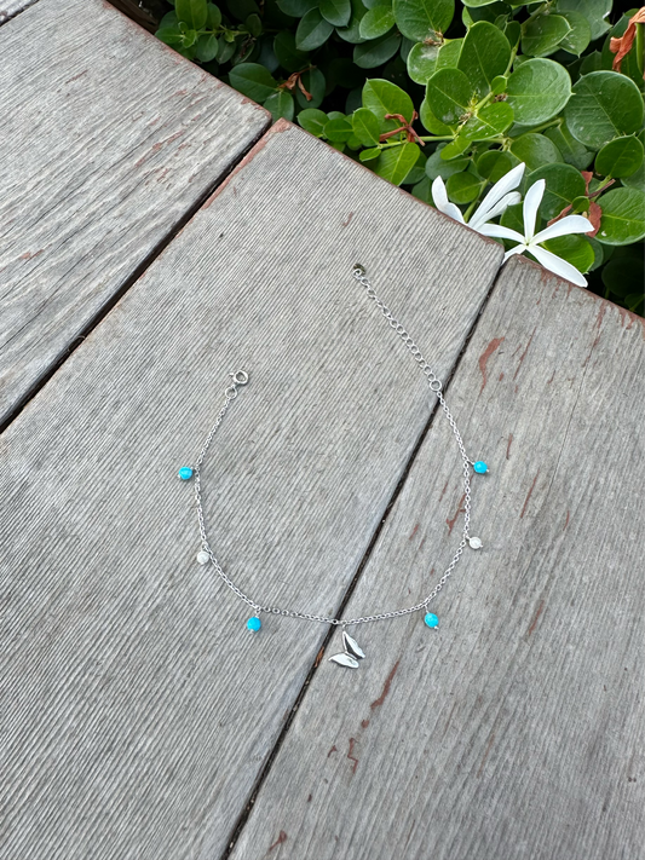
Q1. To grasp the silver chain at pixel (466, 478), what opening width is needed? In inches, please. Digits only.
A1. 4.0

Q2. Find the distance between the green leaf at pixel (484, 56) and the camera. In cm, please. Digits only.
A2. 32.2

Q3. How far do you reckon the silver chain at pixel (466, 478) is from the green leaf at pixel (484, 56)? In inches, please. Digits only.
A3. 6.5

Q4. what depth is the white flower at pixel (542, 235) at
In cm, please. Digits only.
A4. 31.4

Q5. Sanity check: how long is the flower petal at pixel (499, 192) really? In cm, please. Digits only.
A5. 3.2

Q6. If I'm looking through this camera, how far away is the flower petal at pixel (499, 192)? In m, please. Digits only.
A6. 0.322

